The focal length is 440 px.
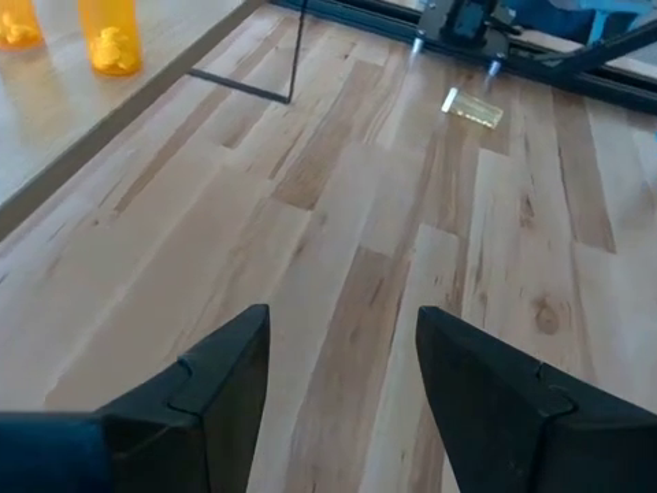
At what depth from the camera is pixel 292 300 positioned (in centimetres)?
31.6

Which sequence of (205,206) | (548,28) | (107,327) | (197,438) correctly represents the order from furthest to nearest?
(548,28)
(205,206)
(107,327)
(197,438)

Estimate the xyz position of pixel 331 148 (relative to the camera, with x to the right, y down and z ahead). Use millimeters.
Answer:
(3, -97, 439)

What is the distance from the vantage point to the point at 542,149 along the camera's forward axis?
50.6cm

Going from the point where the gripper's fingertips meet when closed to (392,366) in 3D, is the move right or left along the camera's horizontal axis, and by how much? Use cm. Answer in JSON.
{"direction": "right", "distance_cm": 3.6}

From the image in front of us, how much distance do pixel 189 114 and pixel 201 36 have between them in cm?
21.0

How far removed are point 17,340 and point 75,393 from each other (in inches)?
2.12

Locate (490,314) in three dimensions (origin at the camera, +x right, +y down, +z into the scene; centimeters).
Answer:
(12.2, 5.1, 34.0)

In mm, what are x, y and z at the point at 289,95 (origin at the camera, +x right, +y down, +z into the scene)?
(-43, -165, 484)

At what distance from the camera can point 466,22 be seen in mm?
597

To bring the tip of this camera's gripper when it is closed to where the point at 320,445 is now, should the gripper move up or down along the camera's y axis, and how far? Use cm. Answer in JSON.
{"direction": "down", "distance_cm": 9.5}

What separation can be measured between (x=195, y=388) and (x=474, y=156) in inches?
18.04

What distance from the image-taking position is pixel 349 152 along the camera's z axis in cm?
44.1

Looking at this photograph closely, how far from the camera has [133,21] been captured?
0.194m

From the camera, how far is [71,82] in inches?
7.50

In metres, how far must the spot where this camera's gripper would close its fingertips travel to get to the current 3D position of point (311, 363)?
0.187

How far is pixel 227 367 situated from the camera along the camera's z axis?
0.233ft

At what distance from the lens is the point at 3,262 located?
293 mm

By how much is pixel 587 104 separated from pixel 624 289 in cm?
32.9

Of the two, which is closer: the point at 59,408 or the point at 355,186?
the point at 59,408

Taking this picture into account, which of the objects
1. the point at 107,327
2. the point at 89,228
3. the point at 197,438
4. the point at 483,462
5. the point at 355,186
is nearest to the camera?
the point at 197,438

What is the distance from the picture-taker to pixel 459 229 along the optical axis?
1.299 feet

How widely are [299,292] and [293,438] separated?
103 mm

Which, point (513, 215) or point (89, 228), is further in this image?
point (513, 215)

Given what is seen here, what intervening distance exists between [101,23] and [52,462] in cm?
20.3

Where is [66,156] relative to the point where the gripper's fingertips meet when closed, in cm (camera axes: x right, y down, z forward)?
(-10.5, -5.4, 5.4)

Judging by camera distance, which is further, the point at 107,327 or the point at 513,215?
the point at 513,215
